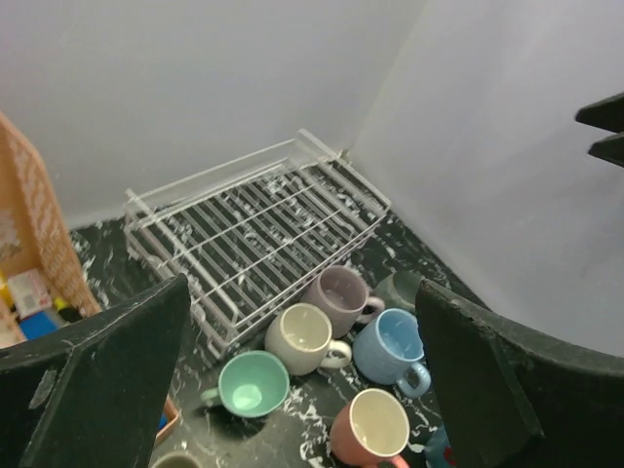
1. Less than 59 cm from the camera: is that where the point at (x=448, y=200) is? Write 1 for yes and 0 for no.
0
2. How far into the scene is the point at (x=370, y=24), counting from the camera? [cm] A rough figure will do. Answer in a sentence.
The distance from the camera to the point at (x=370, y=24) is 78 cm.
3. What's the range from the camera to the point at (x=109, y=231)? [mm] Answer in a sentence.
The estimated depth of the point at (x=109, y=231) from the camera is 657 mm.
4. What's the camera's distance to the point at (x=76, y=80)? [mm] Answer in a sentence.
The camera sees the point at (x=76, y=80) at a depth of 509 mm.
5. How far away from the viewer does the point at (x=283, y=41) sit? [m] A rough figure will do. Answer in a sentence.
The point at (x=283, y=41) lies at roughly 0.68 m from the camera.
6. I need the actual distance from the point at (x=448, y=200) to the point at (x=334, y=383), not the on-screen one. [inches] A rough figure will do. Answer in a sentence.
The straight-line distance between the point at (x=448, y=200) and the point at (x=334, y=383) is 20 in.
